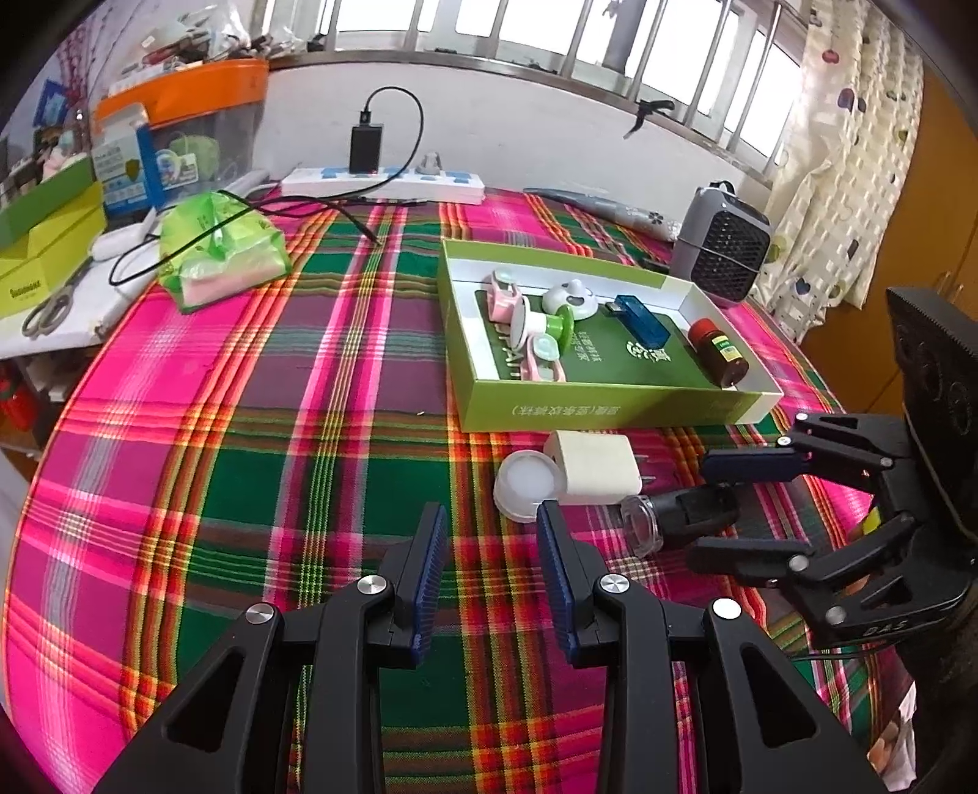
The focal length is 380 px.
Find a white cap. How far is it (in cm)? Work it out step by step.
Position in the image: (527, 483)
Opposite edges: (499, 511), (550, 457)
Apparent span = sqrt((550 - 499)**2 + (511 - 457)**2) = 74 px
True span ~ 3.1 cm
Distance from the camera = focal length * true span / apparent span = 380 * 3.1 / 74 = 15.9 cm
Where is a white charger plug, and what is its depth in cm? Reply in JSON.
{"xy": [596, 468], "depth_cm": 15.9}
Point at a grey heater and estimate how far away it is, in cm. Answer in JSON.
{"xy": [722, 245], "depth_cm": 31.6}
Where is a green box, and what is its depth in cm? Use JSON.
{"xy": [612, 411], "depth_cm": 18.8}
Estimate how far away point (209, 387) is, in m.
0.165
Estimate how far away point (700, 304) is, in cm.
30.0
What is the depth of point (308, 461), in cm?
15.4
